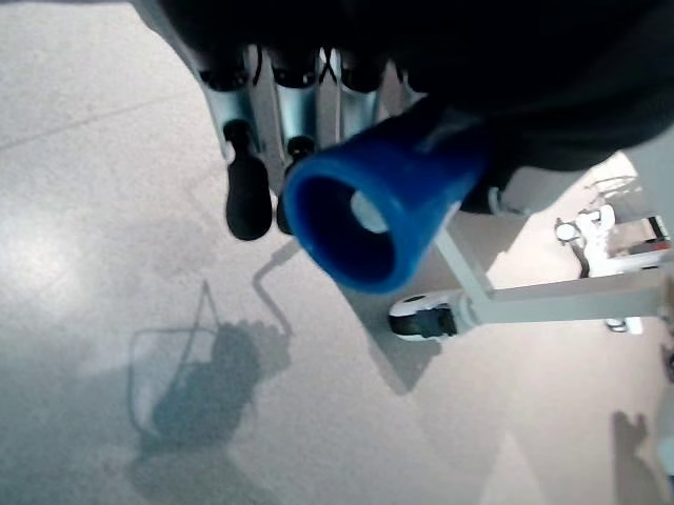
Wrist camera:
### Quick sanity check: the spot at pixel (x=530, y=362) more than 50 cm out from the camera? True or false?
True.

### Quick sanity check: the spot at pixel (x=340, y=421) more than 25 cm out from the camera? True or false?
True.

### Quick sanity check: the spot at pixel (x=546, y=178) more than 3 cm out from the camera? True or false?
True.

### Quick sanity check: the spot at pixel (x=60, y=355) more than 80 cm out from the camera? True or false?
False.

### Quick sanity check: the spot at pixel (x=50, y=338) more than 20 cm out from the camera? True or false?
True.

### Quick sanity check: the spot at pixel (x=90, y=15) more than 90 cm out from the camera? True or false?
False.

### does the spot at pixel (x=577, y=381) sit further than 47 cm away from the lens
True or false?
True.

